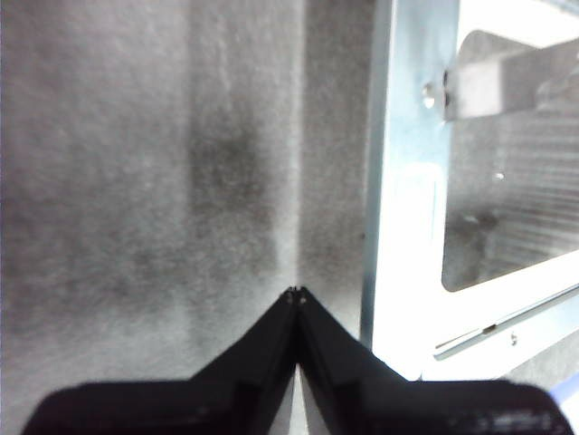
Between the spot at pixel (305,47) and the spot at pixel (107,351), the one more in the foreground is the spot at pixel (107,351).
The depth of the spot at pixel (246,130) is 13.4 cm.
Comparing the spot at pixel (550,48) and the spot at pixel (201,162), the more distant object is the spot at pixel (550,48).
